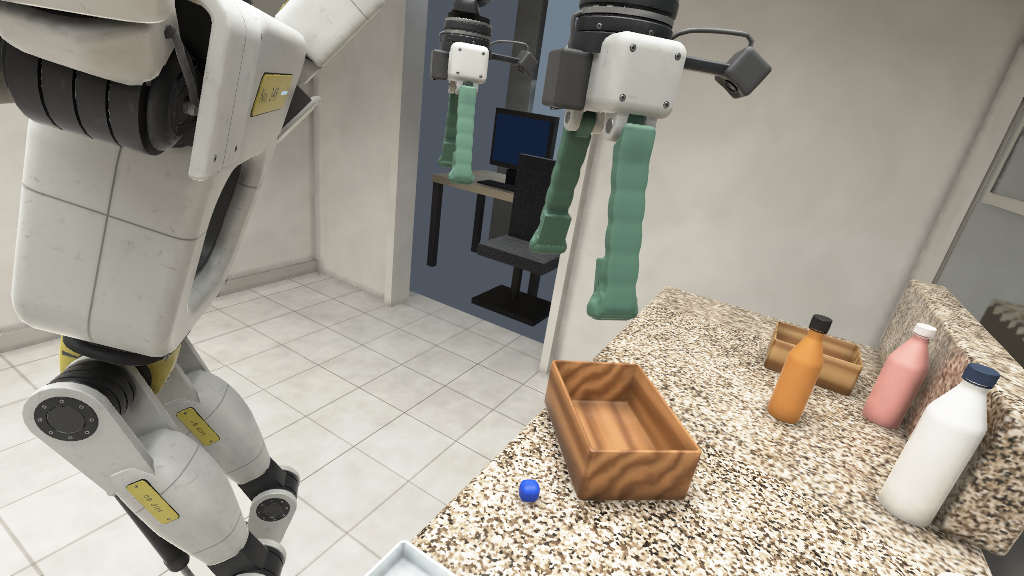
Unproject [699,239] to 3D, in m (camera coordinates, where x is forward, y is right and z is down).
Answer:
(2.171, 0.853, -0.221)

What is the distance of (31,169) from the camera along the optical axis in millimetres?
503

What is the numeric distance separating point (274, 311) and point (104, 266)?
2.593 meters

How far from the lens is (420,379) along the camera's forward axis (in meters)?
2.492

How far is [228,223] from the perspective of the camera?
848 mm

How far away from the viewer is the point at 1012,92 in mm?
1450

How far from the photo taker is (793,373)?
0.908m

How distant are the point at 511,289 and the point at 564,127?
2953mm

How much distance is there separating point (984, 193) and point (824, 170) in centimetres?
56.6

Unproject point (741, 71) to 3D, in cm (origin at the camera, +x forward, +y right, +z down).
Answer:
(32.3, 15.6, -14.7)

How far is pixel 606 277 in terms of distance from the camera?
30.6 centimetres

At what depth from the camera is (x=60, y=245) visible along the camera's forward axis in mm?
544

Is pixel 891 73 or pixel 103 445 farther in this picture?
pixel 891 73

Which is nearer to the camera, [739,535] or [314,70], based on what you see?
[739,535]

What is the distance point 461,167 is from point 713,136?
5.745 feet

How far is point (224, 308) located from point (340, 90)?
1.546 m

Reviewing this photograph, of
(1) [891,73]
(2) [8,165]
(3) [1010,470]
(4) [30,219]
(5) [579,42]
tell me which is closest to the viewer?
(5) [579,42]

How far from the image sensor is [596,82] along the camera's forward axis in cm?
30.0

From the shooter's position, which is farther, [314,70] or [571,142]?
[314,70]

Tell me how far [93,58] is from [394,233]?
2.757 m

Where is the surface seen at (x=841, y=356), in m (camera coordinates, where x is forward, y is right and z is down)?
(1.178, 0.814, 0.169)

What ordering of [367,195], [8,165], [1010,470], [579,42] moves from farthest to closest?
1. [367,195]
2. [8,165]
3. [1010,470]
4. [579,42]

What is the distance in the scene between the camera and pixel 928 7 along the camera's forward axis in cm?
161.0
